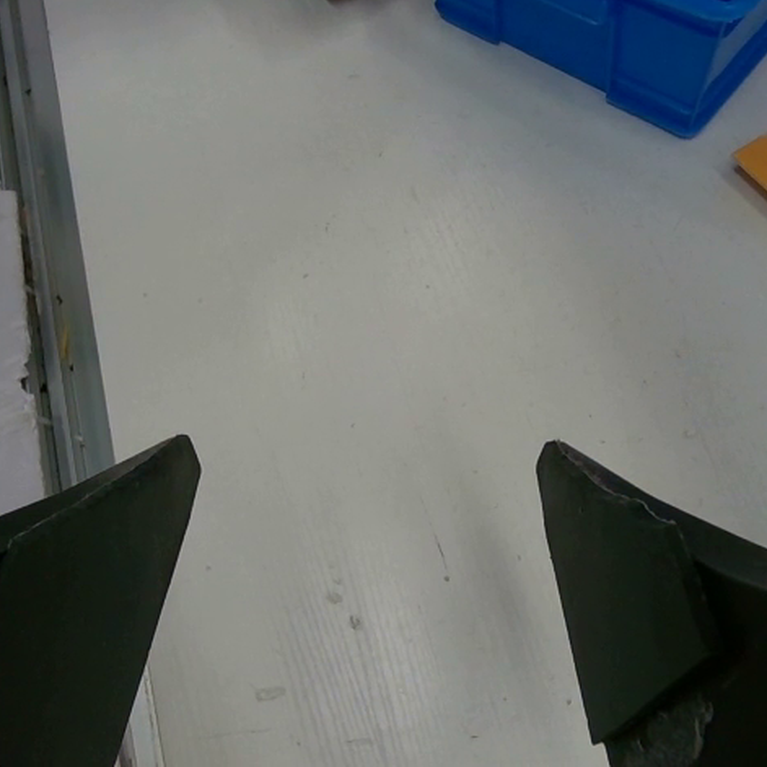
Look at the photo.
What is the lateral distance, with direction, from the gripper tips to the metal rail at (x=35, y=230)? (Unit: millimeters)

239 mm to the left.

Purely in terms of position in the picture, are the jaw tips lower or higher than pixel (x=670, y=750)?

Higher.

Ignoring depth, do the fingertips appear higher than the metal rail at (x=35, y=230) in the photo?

No.

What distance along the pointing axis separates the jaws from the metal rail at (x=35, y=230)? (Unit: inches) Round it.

11 in.

